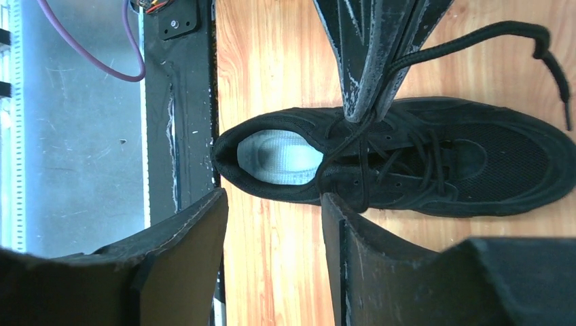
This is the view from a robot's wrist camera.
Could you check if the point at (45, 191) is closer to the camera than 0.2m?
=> no
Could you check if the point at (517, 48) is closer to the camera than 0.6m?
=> yes
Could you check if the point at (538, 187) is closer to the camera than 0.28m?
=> yes
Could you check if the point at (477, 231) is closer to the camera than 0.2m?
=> no
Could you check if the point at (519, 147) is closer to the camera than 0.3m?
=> yes
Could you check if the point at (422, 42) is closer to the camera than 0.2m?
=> yes
